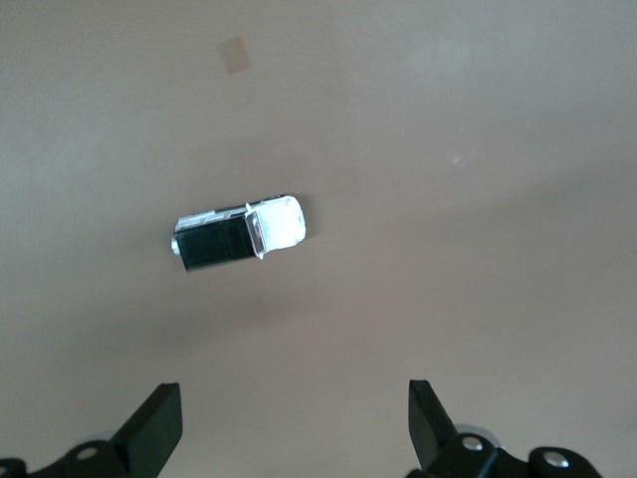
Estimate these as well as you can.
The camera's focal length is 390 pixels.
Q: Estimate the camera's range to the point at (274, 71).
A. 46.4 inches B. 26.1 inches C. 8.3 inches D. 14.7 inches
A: D
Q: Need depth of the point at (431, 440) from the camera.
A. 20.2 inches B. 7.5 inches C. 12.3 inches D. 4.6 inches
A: D
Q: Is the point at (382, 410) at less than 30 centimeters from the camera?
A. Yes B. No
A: B
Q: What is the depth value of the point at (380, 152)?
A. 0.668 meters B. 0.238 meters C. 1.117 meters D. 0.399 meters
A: D
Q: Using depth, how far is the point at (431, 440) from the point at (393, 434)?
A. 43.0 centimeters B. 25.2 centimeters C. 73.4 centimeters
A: A
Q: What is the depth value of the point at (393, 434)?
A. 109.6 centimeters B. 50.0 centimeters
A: B
